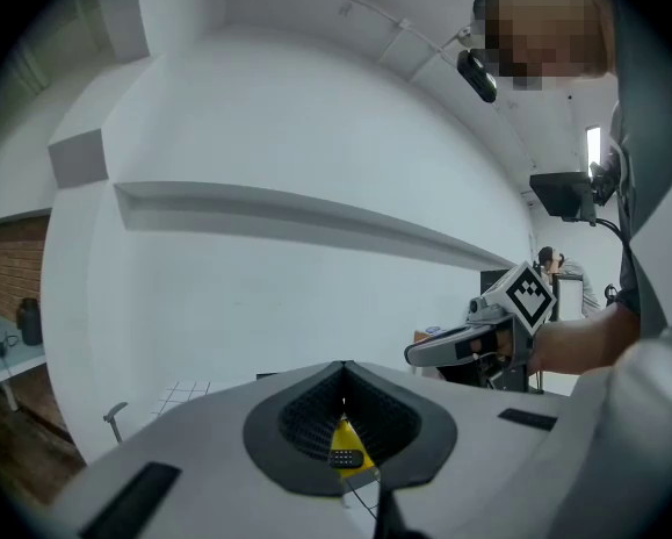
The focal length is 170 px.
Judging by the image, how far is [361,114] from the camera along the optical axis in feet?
2.753

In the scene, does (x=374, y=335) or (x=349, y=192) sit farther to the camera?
(x=374, y=335)

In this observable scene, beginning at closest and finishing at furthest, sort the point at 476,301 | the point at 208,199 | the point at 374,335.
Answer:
1. the point at 476,301
2. the point at 208,199
3. the point at 374,335

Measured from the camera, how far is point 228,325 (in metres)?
0.656

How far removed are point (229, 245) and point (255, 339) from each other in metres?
0.419

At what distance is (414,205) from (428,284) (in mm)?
543

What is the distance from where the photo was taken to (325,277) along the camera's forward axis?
0.836m

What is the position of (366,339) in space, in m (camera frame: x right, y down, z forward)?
(0.161, 0.379, 0.893)

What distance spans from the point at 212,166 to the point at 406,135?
1155 mm

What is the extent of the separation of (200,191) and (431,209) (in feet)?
3.903

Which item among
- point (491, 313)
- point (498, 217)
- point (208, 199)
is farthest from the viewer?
point (498, 217)

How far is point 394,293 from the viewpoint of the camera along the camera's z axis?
985 millimetres

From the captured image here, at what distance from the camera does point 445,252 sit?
1.207 meters

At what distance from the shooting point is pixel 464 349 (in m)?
0.150

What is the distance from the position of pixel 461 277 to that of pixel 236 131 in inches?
68.93

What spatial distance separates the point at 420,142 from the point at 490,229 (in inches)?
42.18

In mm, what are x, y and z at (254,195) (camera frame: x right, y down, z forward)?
(-331, -301, 654)

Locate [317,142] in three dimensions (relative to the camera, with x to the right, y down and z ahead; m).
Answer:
(-0.089, -0.589, 0.712)

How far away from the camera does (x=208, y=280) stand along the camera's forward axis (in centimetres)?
64.2

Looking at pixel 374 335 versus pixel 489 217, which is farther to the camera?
pixel 489 217

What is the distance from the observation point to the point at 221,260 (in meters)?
0.668

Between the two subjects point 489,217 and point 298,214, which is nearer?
point 298,214

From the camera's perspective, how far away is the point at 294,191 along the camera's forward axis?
25.60 inches
